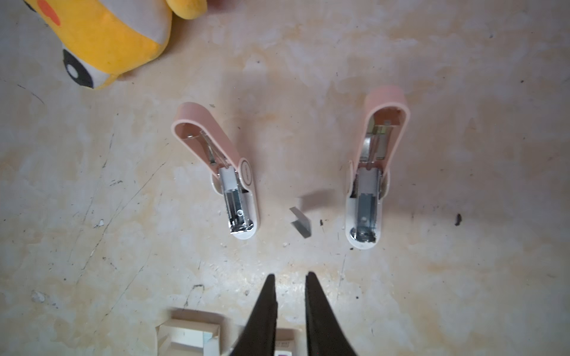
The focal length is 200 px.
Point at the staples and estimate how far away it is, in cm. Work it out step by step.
Position in the image: (300, 223)
Endpoints: (289, 209), (311, 234)
Apparent size = √((311 − 289)² + (234 − 209)²) = 33 px
True size ≈ 2.8 cm
Depth = focal length × true size / apparent size = 200 × 2.8 / 33 = 17.0 cm
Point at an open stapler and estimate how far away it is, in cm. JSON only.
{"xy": [237, 197], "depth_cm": 16.8}
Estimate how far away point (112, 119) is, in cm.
21.1
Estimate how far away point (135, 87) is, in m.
0.206
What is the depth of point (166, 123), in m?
0.200
